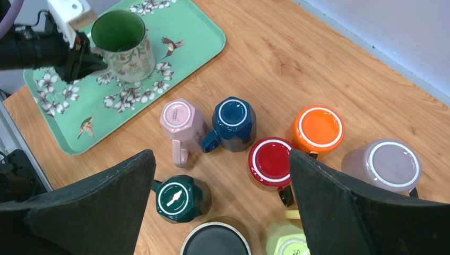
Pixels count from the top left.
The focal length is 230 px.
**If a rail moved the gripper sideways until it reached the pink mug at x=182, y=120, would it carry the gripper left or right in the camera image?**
left

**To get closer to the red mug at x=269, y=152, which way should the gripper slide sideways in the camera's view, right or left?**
right

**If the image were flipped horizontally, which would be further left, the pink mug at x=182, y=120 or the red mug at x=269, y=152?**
the red mug

